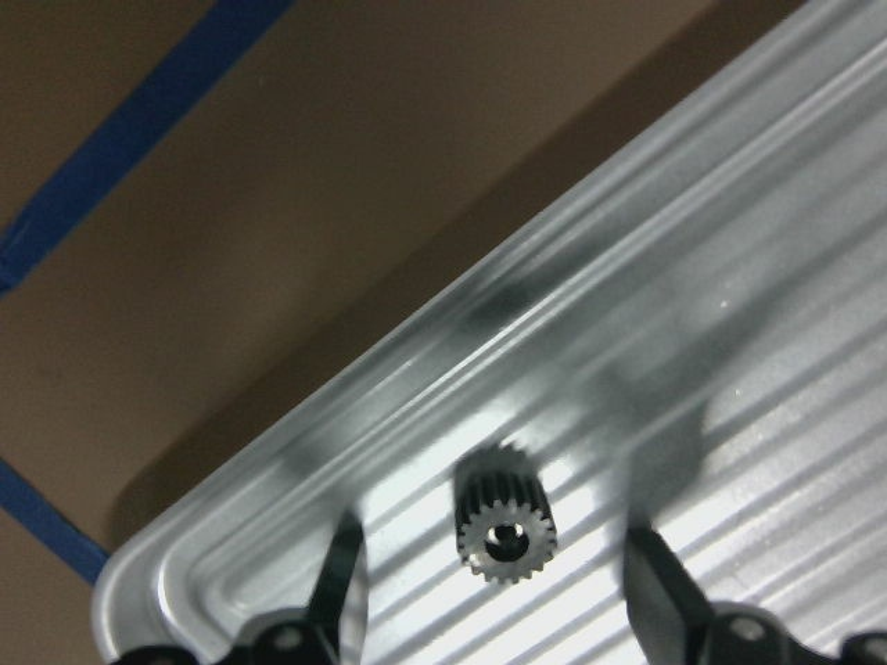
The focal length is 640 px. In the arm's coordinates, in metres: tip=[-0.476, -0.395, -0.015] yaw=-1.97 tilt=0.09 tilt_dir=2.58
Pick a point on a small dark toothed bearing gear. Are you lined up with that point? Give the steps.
Small dark toothed bearing gear: pixel (506, 536)
Going straight down, the gripper lands at: (493, 564)
Offset right in the picture: about 0.002 m
Offset up in the picture: about 0.016 m
Picture right, in the arm's axes = (cos(yaw), sin(yaw)) = (cos(-1.97), sin(-1.97)) = (-0.389, -0.921)
Picture up, in the arm's axes = (-sin(yaw), cos(yaw)) = (0.921, -0.389)
Move = offset right * picture right + offset up * picture up = 0.002 * (-0.389, -0.921) + 0.016 * (0.921, -0.389) = (0.014, -0.008) m
Target = tip + move = (-0.476, -0.395) + (0.014, -0.008) = (-0.462, -0.403) m
Length of the move = sqrt(0.014^2 + (-0.008)^2) = 0.016 m
Lined up (within 0.02 m)? 0.016 < 0.02, so yes
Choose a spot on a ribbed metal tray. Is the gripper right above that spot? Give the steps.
Ribbed metal tray: pixel (672, 338)
Going straight down, the gripper lands at: (493, 564)
Offset right in the picture: about 0.038 m
Offset up in the picture: about 0.058 m
Picture right, in the arm's axes = (cos(yaw), sin(yaw)) = (cos(-1.97), sin(-1.97)) = (-0.389, -0.921)
Picture up, in the arm's axes = (-sin(yaw), cos(yaw)) = (0.921, -0.389)
Move = offset right * picture right + offset up * picture up = 0.038 * (-0.389, -0.921) + 0.058 * (0.921, -0.389) = (0.039, -0.058) m
Target = tip + move = (-0.476, -0.395) + (0.039, -0.058) = (-0.437, -0.453) m
Length of the move = sqrt(0.039^2 + (-0.058)^2) = 0.070 m
Lined up (within 0.02 m)? 0.070 >= 0.02, so no
